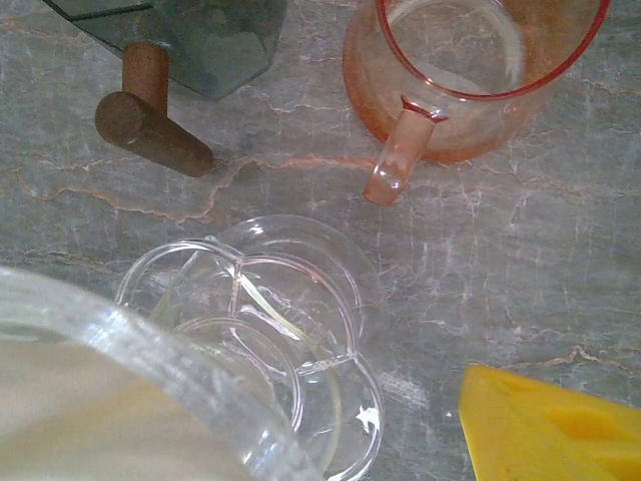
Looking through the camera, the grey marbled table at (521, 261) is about 8.6in away.
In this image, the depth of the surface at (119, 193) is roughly 9.4in.
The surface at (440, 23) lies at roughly 8.2in from the camera.
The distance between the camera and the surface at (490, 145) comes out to 8.3in.
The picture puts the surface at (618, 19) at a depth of 7.8in.
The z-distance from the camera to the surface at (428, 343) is 9.0in.
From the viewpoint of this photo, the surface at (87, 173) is 9.4in away.
